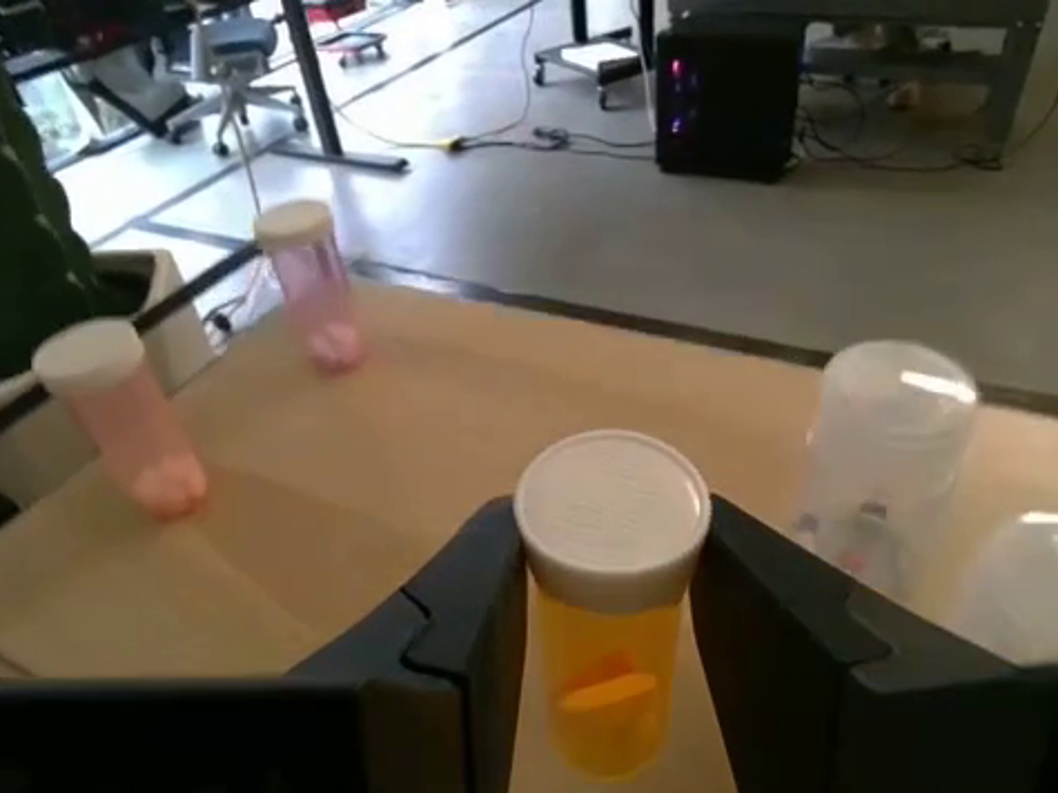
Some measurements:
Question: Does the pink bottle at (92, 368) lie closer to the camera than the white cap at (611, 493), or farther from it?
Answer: Farther

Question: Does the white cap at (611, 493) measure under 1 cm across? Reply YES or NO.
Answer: NO

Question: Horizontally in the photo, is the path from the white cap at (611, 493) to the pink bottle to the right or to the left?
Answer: Left

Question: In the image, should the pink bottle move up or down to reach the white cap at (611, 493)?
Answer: Down

